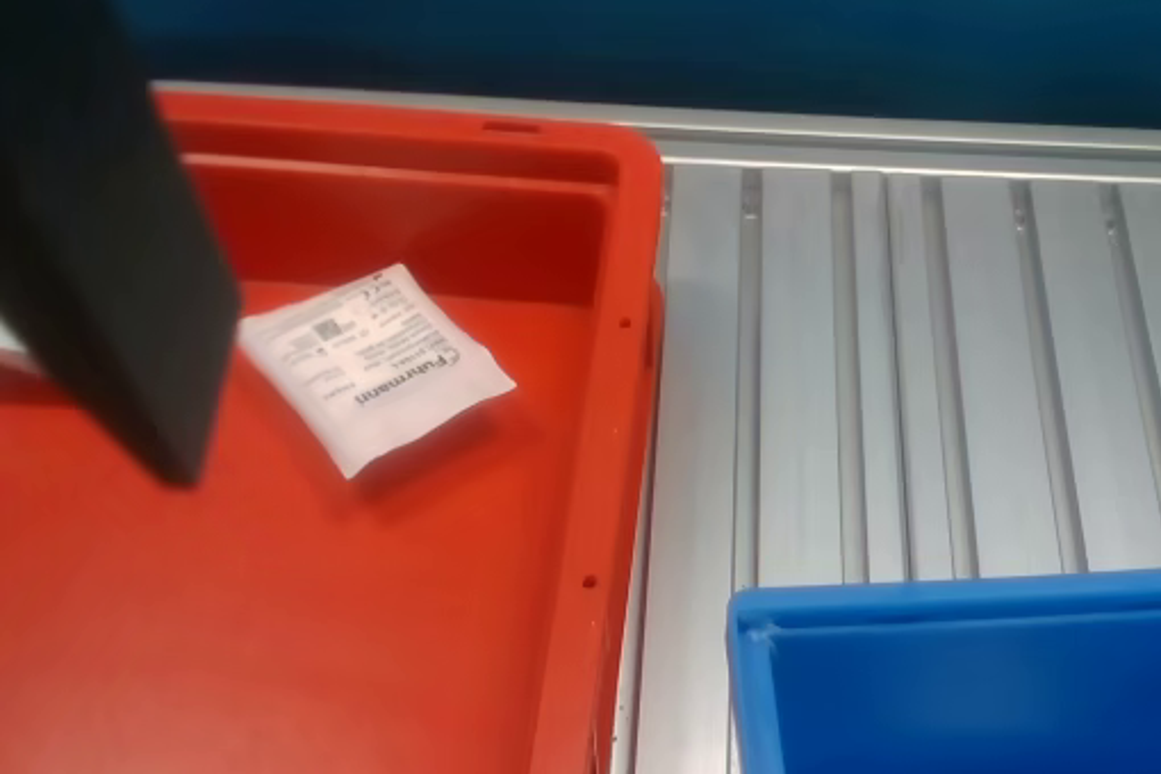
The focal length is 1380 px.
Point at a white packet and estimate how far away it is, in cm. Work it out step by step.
Pixel: (367, 358)
Edges: (290, 402), (446, 316)
Span in pixels = sqrt((446 - 290)^2 + (402 - 316)^2) = 178 px
Actual span: about 6.5 cm
Distance from the camera = focal length * actual span / span in pixels = 1380 * 6.5 / 178 = 50.4 cm
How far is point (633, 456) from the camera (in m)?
0.452
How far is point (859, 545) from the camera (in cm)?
51.1
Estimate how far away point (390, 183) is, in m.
0.523
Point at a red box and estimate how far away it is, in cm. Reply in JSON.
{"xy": [310, 700], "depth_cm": 45.9}
